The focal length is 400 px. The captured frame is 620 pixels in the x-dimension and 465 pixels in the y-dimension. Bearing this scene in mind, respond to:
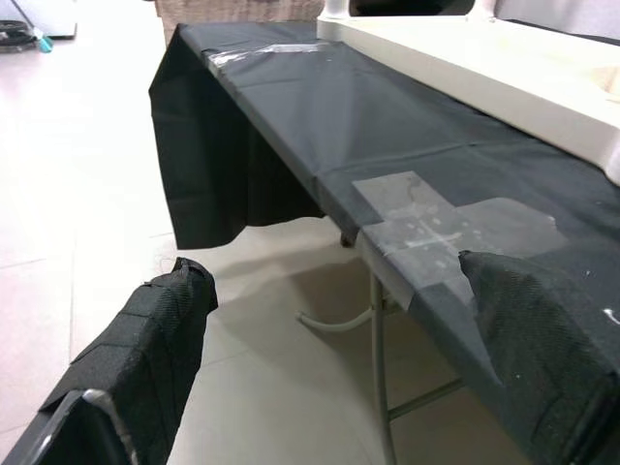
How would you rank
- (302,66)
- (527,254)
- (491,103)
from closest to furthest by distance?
1. (527,254)
2. (491,103)
3. (302,66)

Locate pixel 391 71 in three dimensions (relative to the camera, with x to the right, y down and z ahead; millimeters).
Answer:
(98, -218, 526)

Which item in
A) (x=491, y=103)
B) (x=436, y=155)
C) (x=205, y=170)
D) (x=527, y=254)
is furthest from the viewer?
(x=205, y=170)

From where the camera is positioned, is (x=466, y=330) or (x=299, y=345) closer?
(x=466, y=330)

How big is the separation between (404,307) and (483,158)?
18.5cm

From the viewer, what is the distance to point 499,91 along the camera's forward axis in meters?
0.419

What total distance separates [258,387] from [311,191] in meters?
0.698

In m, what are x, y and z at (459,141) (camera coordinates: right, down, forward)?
(0.130, -0.085, 0.363)

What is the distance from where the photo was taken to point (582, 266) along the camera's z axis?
0.231m

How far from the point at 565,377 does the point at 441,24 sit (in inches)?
29.97

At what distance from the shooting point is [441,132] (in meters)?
0.376

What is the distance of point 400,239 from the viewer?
0.243 m

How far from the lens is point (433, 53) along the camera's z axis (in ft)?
1.627

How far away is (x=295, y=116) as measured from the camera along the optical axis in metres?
0.382

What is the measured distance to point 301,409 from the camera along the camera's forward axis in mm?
854

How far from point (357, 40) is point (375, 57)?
5.1cm

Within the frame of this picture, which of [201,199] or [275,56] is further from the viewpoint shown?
[201,199]

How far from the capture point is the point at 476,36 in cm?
67.6

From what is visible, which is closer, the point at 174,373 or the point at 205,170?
the point at 174,373

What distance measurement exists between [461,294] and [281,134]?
0.219m

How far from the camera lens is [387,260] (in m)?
0.230

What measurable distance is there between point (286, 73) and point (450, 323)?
1.297 feet

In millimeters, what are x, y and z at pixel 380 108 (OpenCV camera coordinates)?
(65, -131, 412)
